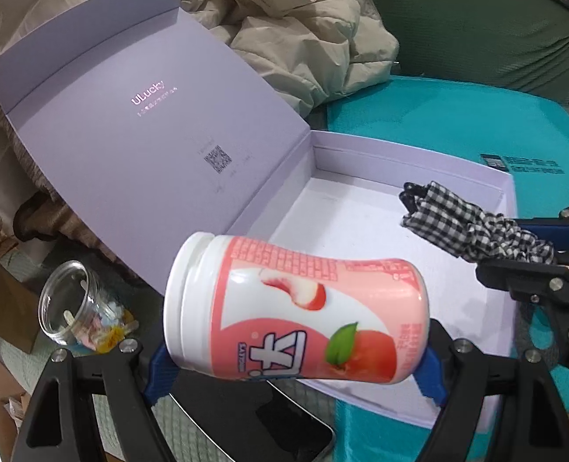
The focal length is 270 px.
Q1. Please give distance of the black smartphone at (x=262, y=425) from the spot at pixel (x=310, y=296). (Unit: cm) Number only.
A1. 15.4

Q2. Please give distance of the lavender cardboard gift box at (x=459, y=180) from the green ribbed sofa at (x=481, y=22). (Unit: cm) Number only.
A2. 52.8

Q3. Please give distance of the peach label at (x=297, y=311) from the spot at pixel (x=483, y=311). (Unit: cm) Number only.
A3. 19.9

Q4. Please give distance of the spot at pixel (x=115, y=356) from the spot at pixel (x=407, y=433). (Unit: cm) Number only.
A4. 19.1

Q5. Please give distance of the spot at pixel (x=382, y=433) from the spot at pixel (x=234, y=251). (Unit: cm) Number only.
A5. 17.6

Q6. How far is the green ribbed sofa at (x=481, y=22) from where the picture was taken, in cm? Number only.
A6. 35.0

